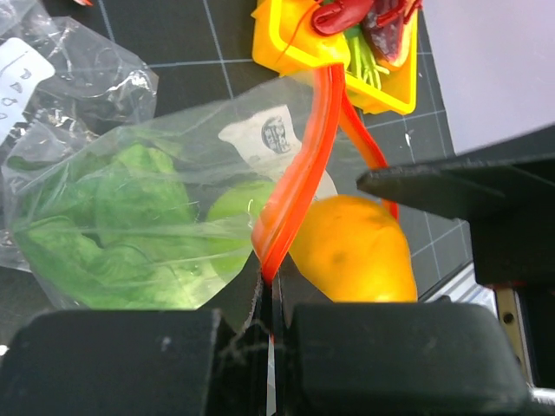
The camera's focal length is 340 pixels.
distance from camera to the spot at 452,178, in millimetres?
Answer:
156 millimetres
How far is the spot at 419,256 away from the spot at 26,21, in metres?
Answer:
0.565 metres
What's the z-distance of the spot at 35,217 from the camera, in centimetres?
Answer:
26.7 centimetres
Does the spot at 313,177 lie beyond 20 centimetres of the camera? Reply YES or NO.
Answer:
NO
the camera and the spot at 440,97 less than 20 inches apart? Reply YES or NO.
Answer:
NO
